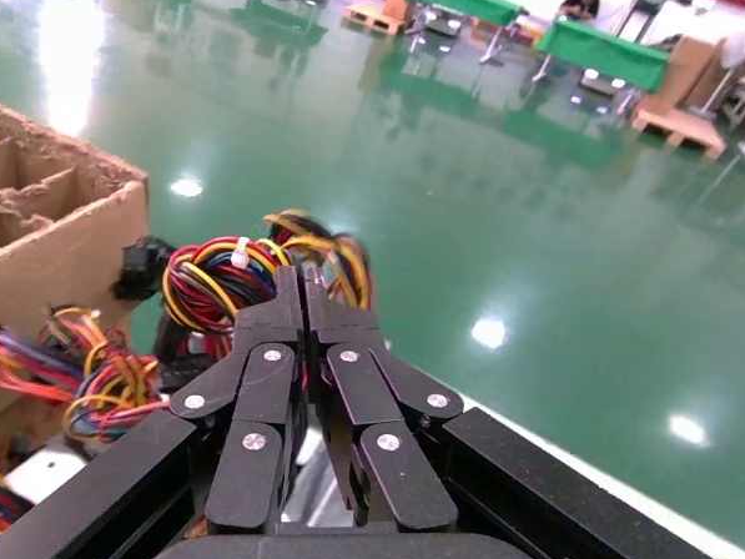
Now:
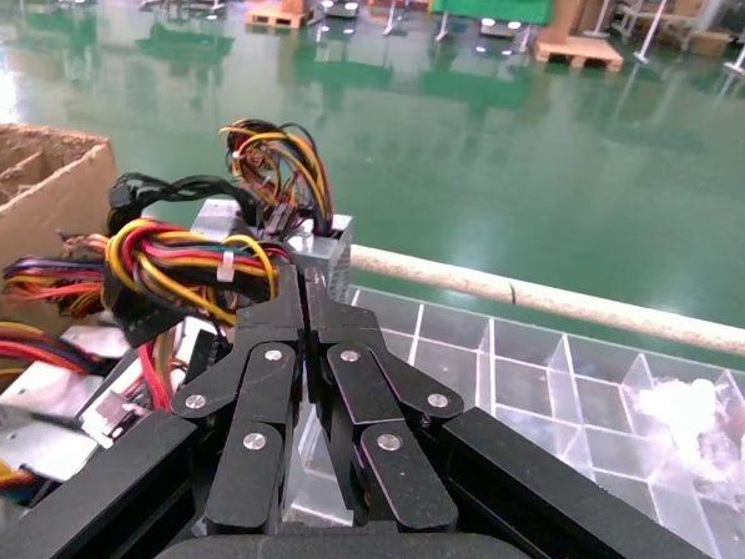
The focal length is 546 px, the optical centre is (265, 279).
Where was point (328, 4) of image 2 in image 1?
[431, 16]
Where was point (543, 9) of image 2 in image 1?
[654, 74]
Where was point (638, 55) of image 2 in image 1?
[742, 146]
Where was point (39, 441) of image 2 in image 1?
out of view
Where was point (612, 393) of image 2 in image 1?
out of view
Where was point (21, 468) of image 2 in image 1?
out of view
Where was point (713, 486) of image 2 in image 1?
out of view
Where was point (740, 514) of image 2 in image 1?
out of view
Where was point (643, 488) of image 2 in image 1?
out of view
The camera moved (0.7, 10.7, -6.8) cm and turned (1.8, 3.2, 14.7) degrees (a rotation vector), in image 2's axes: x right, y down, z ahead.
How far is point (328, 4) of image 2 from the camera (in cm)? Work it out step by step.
Match in image 1: (431, 16)
Lens distortion: small
With the camera's turn undone = (431, 16) rotated by (-1.8, -3.2, -14.7) degrees = (329, 11)
Parallax in y = 11 - 4 = 7 px, too small to triangulate
Depth ~ 671.7 cm
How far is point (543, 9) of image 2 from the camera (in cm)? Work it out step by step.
Match in image 1: (654, 74)
Lens distortion: small
With the camera's turn undone = (654, 74) rotated by (-1.8, -3.2, -14.7) degrees = (547, 16)
Parallax in y = 16 - 9 = 7 px, too small to triangulate
Depth ~ 575.7 cm
